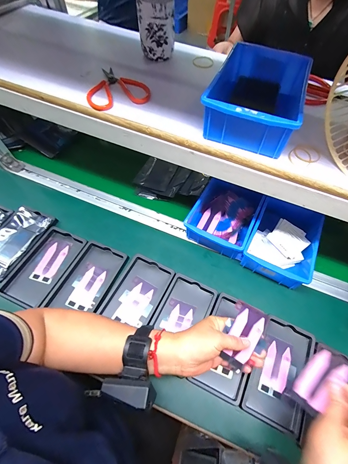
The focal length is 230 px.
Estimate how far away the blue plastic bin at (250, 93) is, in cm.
36.4
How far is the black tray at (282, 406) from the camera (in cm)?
39.9
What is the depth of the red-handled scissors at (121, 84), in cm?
40.4
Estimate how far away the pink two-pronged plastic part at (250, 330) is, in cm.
35.3
